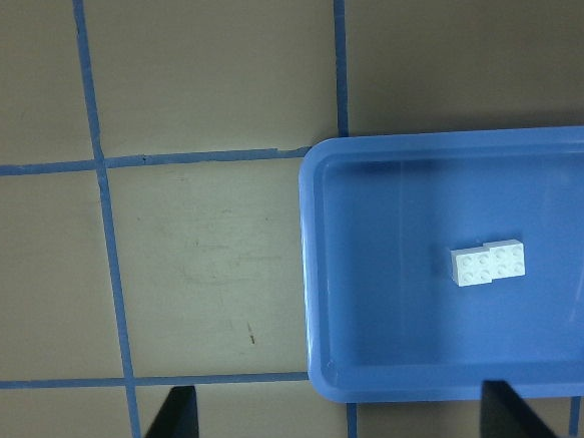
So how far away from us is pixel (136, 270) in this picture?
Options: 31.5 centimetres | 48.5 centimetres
48.5 centimetres
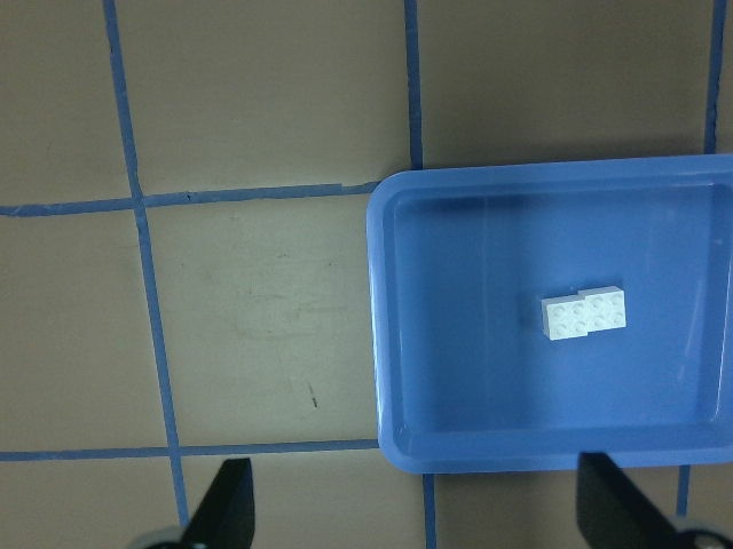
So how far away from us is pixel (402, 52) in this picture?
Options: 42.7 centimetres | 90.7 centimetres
42.7 centimetres
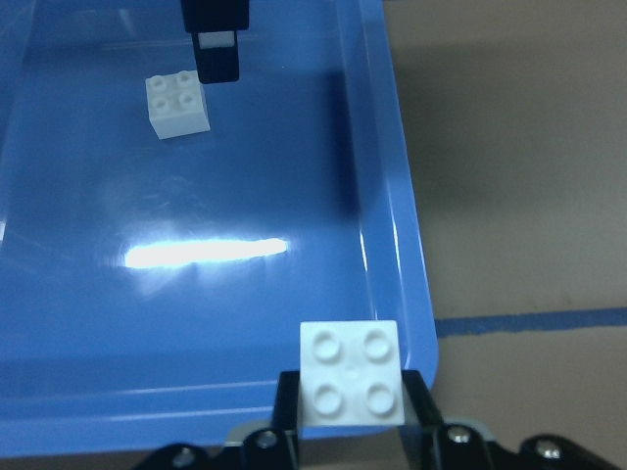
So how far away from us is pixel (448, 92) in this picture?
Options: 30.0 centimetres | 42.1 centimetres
30.0 centimetres
